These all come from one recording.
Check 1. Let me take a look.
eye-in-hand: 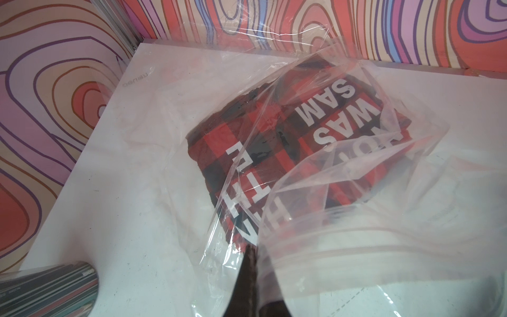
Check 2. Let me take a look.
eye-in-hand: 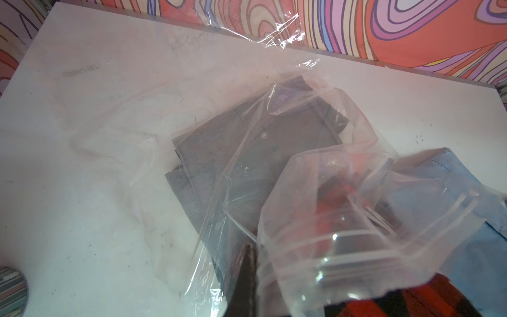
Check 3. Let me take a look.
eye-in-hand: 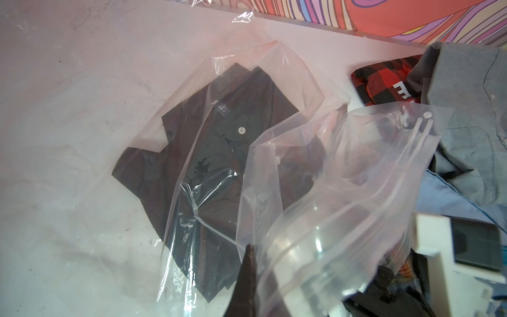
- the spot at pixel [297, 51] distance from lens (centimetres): 38.2
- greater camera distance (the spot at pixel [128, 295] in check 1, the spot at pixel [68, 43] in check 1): spot at pixel [68, 43] in check 1
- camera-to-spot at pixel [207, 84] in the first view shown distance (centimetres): 39.0
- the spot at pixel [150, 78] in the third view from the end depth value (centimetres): 40.3
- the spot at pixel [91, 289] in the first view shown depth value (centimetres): 25.6
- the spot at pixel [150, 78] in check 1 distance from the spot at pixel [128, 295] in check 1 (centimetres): 38.9
